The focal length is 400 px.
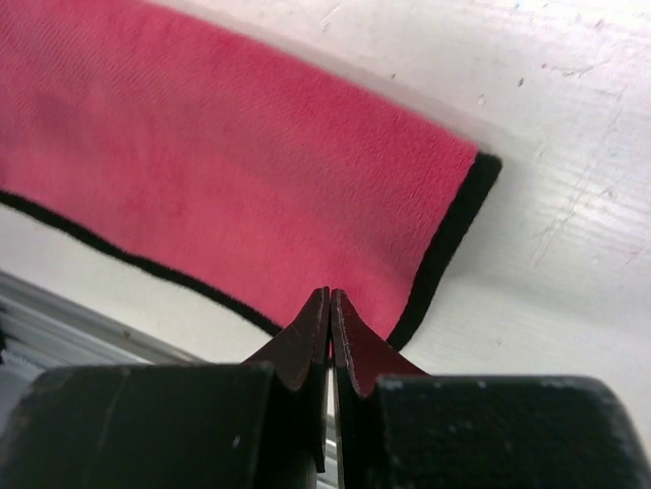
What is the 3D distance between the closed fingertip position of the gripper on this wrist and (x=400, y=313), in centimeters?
5.6

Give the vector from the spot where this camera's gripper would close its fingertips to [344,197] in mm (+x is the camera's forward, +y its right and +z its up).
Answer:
(20, 6, 40)

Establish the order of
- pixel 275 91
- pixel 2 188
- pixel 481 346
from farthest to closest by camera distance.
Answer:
pixel 2 188
pixel 481 346
pixel 275 91

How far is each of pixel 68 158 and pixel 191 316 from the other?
11.4cm

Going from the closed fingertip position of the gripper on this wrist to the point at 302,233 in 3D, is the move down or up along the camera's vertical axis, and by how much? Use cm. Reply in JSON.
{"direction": "up", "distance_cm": 2.6}

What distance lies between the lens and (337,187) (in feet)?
0.551

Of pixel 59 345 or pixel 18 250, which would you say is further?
pixel 59 345

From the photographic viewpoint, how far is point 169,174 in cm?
19.8

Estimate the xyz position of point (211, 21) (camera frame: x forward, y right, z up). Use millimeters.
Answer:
(168, -52, 97)

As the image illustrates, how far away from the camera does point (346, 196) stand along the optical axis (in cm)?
16.8

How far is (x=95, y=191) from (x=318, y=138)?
139 mm

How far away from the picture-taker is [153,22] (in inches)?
6.45

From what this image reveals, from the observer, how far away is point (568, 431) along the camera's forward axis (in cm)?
3.1

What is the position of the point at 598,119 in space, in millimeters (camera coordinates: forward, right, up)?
(138, 93, 46)

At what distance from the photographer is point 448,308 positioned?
19.1 cm

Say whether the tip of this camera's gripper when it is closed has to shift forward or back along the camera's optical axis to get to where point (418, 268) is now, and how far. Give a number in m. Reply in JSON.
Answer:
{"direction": "forward", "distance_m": 0.026}

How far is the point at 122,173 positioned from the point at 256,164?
81 mm

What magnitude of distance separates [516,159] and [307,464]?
0.442ft

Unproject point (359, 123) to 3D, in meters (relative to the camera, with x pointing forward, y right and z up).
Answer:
(0.155, 0.010, 0.049)

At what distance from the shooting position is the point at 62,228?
0.828 ft

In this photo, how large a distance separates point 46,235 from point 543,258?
300mm

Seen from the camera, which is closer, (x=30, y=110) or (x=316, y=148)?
(x=316, y=148)

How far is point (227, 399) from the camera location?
3.2 centimetres

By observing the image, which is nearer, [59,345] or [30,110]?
[30,110]

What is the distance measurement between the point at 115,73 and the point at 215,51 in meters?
0.055

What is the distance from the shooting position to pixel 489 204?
0.163m

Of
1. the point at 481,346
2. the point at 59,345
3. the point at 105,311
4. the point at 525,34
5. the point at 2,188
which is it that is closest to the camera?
the point at 525,34
